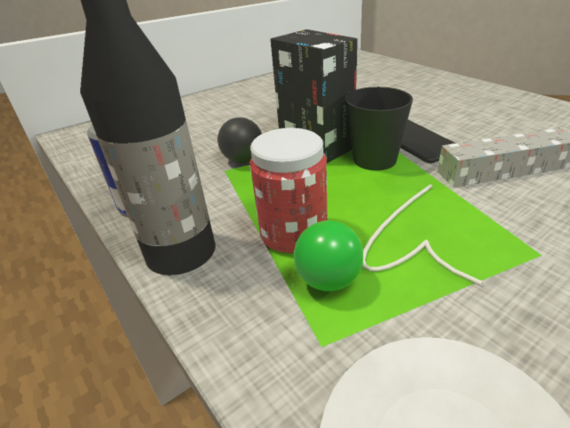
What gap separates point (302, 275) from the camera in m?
0.367

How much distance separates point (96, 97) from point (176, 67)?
0.570 metres

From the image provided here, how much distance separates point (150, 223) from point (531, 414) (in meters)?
0.346

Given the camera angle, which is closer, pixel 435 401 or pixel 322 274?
pixel 435 401

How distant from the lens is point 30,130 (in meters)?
0.747

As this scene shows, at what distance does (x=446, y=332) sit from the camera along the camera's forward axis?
1.109 ft

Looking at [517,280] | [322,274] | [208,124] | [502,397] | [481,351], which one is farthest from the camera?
[208,124]

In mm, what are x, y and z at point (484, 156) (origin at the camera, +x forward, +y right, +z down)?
(496, 256, -74)

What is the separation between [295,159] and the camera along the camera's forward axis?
0.369 metres

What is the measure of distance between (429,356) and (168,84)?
30.3 centimetres

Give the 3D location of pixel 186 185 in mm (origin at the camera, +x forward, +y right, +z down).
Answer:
(383, -91, -27)

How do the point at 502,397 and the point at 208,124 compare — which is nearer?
the point at 502,397

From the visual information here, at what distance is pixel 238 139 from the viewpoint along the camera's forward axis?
56.8 cm

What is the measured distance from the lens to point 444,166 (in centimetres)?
52.8

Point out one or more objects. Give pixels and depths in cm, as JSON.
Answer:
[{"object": "ball", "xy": [329, 256], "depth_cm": 34.8}, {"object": "box", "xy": [315, 85], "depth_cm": 52.9}, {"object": "jar", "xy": [289, 185], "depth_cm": 38.0}, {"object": "cup", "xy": [377, 126], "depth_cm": 51.6}]

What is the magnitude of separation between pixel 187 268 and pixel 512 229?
1.193ft

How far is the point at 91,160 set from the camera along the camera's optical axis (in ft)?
2.157

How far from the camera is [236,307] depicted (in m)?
0.384
